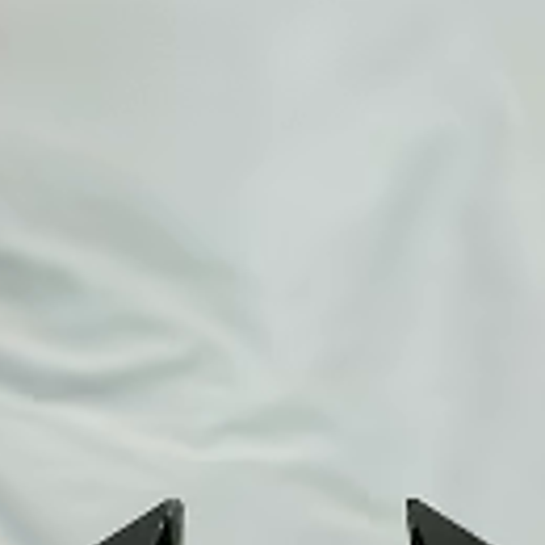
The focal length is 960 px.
[request] Looking at this photo, what's the depth of point x=312, y=161?
A) 44.3 centimetres
B) 30.0 centimetres
[reply] B
[request] Looking at this photo, what's the depth of point x=291, y=127?
A) 15.0 centimetres
B) 7.6 centimetres
C) 29.9 centimetres
D) 3.8 centimetres
[reply] C
[request] Looking at this photo, what's the depth of point x=480, y=404?
A) 30.5 centimetres
B) 55.8 centimetres
[reply] A
[request] Looking at this photo, what's the depth of point x=211, y=500?
A) 34.2 centimetres
B) 70.1 centimetres
[reply] A
